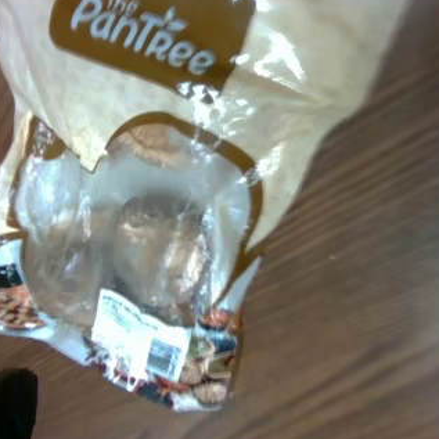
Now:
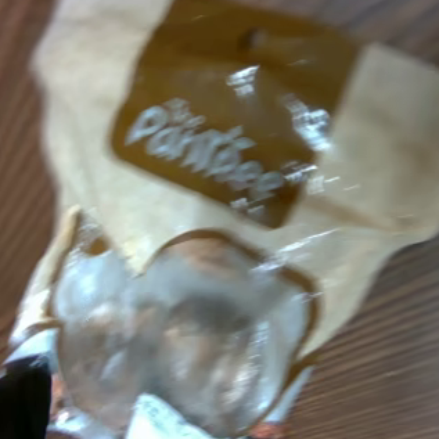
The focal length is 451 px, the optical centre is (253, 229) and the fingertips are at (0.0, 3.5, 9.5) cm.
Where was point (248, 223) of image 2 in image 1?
[187, 102]
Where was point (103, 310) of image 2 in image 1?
[62, 215]
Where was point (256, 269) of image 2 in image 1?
[199, 152]
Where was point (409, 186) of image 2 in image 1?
[334, 57]
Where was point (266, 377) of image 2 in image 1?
[216, 264]
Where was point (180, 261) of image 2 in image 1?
[127, 151]
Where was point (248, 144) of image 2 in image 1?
[181, 24]
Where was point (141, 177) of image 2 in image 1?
[84, 63]
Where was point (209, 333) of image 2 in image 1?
[159, 221]
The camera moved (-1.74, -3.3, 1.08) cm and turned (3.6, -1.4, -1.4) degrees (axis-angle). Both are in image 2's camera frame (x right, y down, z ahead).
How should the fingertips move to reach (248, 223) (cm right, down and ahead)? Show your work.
Same point in image 1: (187, 102)
Lens distortion: small
With the camera's turn undone = (187, 102) rotated by (-3.6, 1.4, 1.4) degrees = (202, 131)
Disparity in y = 131 − 223 = -92 px
Pixels from centre = 131 − 229 = -98 px
Depth = (focal length × move down − pixels from centre × move ahead) / disparity = (451 × (-3.3) − (-98) × 1.08) / (-92) = (-1488.3 − (-105.84)) / (-92) = -1382.46 / (-92) = 15.0 cm
Right of the camera = (x − centre x) × depth / focal length = (248 − 253) × 15.0 / 451 = -0.2 cm
Down from the camera = (y − centre y) × depth / focal length = (223 − 229) × 15.0 / 451 = -0.2 cm
From the fingertips = (right, down, depth) − fingertips = (-0.2, -0.2, 15.0) − (0.0, 3.5, 9.5) = (-0.2, -3.7, 5.5) cm
Would the fingertips close on that exact spot? no
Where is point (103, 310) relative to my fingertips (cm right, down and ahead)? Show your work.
Same point in image 1: (62, 215)
Lens distortion: small
With the camera's turn undone = (62, 215) rotated by (-3.6, 1.4, 1.4) degrees = (75, 239)
Disparity in y = 239 − 310 = -71 px
Pixels from centre = 239 − 229 = 10 px
Depth = (focal length × move down − pixels from centre × move ahead) / disparity = (451 × (-3.3) − 10 × 1.08) / (-71) = (-1488.3 − 10.8) / (-71) = -1499.1 / (-71) = 21.1 cm
Right of the camera = (x − centre x) × depth / focal length = (103 − 253) × 21.1 / 451 = -7.0 cm
Down from the camera = (y − centre y) × depth / focal length = (310 − 229) × 21.1 / 451 = 3.8 cm
From the fingertips = (right, down, depth) − fingertips = (-7.0, 3.8, 21.1) − (0.0, 3.5, 9.5) = (-7.0, 0.3, 11.6) cm
Would the fingertips close on that exact spot? no
